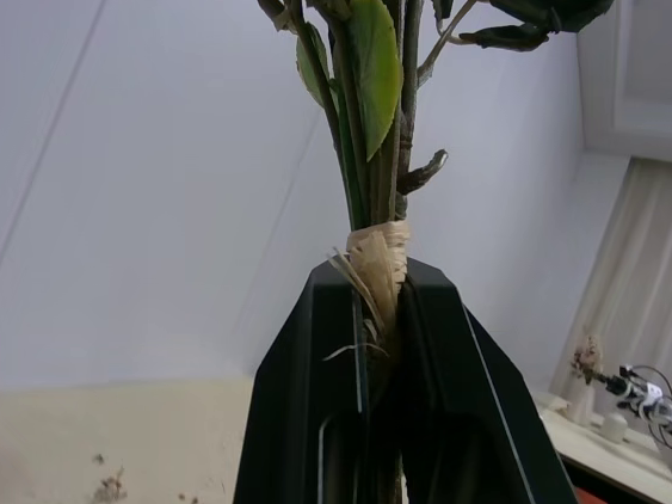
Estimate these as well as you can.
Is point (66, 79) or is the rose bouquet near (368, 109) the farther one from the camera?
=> Point (66, 79).
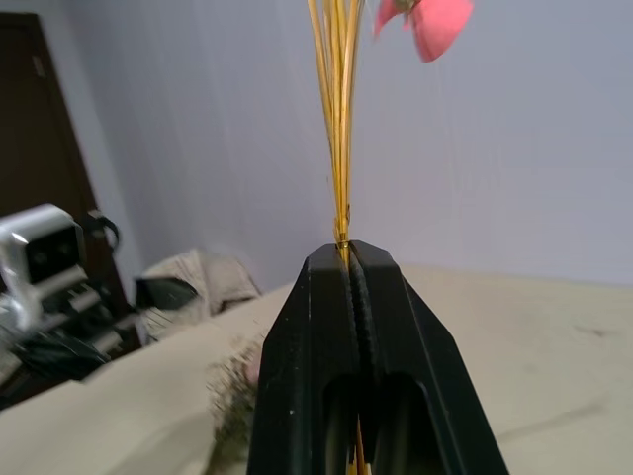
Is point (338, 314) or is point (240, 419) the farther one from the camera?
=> Point (240, 419).
